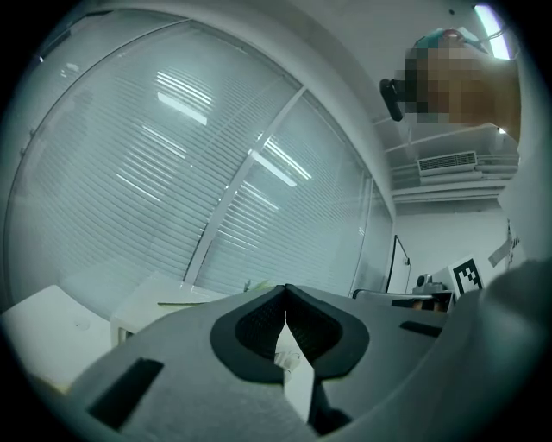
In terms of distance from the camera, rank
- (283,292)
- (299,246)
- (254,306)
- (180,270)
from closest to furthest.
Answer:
(254,306) < (283,292) < (180,270) < (299,246)

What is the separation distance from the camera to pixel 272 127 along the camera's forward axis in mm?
578

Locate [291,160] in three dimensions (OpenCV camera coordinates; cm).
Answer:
(5.5, -31.4, 63.6)

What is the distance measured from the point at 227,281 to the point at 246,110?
30.31 inches

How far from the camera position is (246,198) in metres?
0.507

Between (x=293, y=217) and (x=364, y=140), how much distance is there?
143.1 centimetres

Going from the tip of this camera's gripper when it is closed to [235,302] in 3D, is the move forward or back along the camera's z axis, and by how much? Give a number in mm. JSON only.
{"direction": "back", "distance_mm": 39}

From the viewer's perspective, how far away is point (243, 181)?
0.501 m

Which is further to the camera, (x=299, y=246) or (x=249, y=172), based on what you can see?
(x=299, y=246)

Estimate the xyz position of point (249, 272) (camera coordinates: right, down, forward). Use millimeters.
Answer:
(-125, 210, 503)

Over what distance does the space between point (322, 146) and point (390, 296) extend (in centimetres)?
90.4

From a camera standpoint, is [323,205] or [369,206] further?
[369,206]

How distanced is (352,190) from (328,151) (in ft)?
1.225

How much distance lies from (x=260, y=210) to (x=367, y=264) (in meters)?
1.212

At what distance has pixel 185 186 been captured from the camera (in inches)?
15.13

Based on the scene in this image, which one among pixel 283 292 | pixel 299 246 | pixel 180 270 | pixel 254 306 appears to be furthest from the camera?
pixel 299 246

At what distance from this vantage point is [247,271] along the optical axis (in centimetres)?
50.0

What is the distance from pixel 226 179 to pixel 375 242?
1.519 m

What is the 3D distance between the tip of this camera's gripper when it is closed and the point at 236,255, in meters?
0.417

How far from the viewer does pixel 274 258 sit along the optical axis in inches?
22.37

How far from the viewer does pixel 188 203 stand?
1.285 ft

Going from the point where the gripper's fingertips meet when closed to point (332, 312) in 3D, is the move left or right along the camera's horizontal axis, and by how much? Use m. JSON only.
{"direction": "right", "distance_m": 0.021}

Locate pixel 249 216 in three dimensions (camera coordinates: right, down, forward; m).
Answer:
(-0.123, -0.018, 0.513)

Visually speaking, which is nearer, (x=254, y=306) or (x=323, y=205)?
(x=254, y=306)

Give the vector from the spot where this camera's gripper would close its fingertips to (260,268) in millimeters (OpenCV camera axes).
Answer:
(-94, 150, 418)

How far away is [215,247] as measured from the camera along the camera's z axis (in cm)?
43.6

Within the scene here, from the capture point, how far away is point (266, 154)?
1.837 ft
